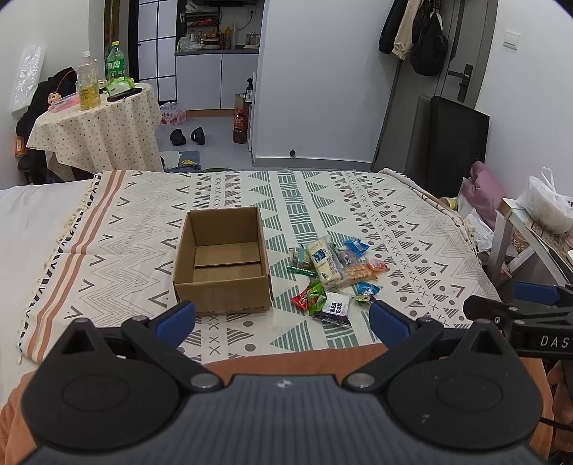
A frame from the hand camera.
Q1. Guess how far the patterned bedspread seen at (376,222) is from the lens. Tell me briefly.
A1. 69.6 centimeters.

Q2. Guess how far the spot at (111,115) is from the lens. Tell me briefly.
A2. 71.7 centimeters.

Q3. Guess how far the spot at (212,338) is from the lens. Tell me briefly.
A3. 40.8 centimeters.

Q4. Guess how far the spot at (99,96) is from the lens. Tell me briefly.
A4. 68.1 centimeters.

Q5. Guess how far the spot at (82,289) is from the lens. Tell me briefly.
A5. 43.8 centimeters.

Q6. Guess how far the spot at (152,72) is from the lens. Tell me briefly.
A6. 242.2 centimeters.

